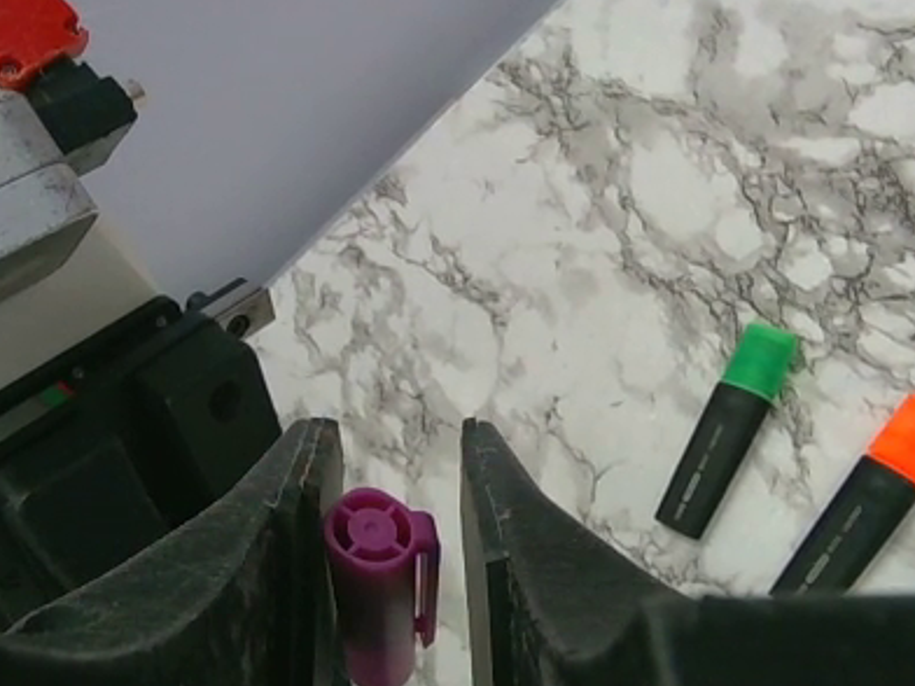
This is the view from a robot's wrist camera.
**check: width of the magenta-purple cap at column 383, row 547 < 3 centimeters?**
yes

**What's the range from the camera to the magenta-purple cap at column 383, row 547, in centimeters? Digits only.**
12

